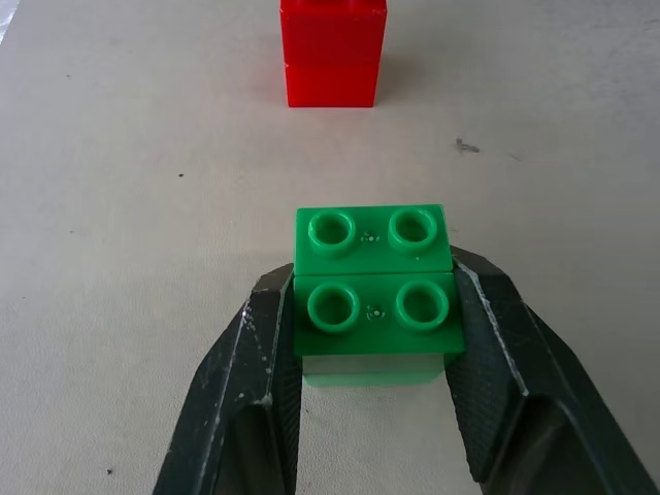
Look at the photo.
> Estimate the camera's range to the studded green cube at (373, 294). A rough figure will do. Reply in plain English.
From the lens, the studded green cube at (373, 294) is about 81 mm away.
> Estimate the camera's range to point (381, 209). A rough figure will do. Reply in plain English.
From the lens, point (381, 209) is about 88 mm away.
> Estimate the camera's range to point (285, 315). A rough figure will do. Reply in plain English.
From the lens, point (285, 315) is about 76 mm away.
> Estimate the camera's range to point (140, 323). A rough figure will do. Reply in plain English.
From the lens, point (140, 323) is about 115 mm away.
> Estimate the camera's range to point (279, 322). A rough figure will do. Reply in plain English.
From the lens, point (279, 322) is about 71 mm away.
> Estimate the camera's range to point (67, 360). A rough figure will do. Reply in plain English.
From the lens, point (67, 360) is about 111 mm away.
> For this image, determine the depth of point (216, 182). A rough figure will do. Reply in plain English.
Point (216, 182) appears at a camera distance of 134 mm.
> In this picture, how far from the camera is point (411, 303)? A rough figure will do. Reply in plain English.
Relative to the camera, point (411, 303) sits at a depth of 81 mm.
